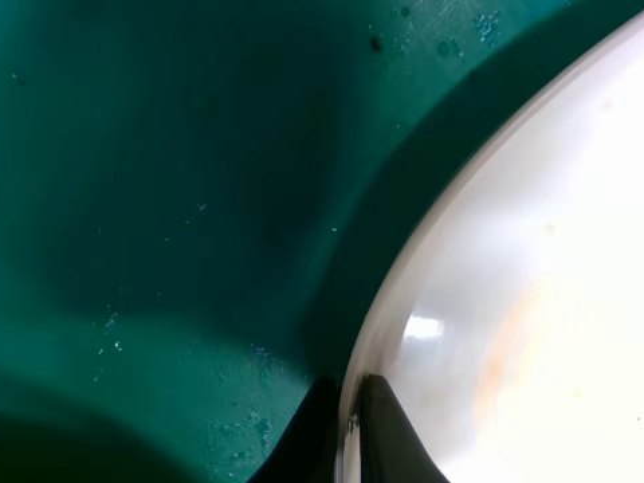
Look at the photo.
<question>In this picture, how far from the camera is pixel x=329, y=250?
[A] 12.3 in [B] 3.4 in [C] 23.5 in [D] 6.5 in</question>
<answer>B</answer>
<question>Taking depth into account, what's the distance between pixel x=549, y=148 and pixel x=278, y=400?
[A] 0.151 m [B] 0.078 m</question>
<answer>B</answer>
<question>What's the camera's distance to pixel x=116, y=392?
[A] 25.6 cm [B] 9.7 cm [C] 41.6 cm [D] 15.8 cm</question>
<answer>B</answer>
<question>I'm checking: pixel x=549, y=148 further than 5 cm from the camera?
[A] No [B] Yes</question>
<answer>B</answer>
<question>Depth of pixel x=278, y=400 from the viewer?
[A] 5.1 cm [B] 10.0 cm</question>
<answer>B</answer>
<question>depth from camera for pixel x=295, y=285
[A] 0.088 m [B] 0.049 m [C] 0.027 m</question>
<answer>A</answer>
